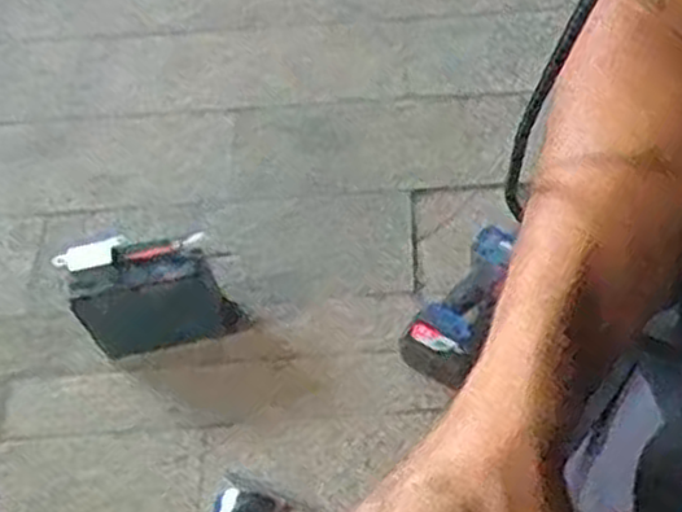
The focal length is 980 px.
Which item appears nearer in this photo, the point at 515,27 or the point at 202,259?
the point at 202,259

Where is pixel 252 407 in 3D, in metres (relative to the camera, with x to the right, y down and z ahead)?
(-0.115, 0.204, 1.330)

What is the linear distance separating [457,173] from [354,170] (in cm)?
16.1

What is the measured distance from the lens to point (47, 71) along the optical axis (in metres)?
1.670

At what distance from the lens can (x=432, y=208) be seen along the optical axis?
151.1 cm

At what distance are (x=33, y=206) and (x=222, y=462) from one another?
0.477m

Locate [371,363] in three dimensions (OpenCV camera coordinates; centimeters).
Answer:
(4.4, 15.1, 137.1)

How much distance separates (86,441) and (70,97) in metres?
0.593

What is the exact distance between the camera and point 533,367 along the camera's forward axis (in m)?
0.333

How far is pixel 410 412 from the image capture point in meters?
1.324

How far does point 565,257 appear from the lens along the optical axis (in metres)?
0.357

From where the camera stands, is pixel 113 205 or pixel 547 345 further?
pixel 113 205

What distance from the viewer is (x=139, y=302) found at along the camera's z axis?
1.320m

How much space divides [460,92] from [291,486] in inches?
28.09

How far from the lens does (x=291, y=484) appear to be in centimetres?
129.5

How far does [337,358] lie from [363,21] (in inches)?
25.73

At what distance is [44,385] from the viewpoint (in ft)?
4.499

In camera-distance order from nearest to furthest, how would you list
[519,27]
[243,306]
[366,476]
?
[366,476]
[243,306]
[519,27]

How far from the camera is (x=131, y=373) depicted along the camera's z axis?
137.6cm

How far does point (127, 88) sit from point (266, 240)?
38.3 cm

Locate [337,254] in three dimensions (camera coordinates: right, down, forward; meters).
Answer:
(-0.002, -0.001, 1.482)

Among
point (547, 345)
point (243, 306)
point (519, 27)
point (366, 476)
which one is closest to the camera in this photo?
point (547, 345)

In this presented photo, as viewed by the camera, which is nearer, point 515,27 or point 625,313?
point 625,313
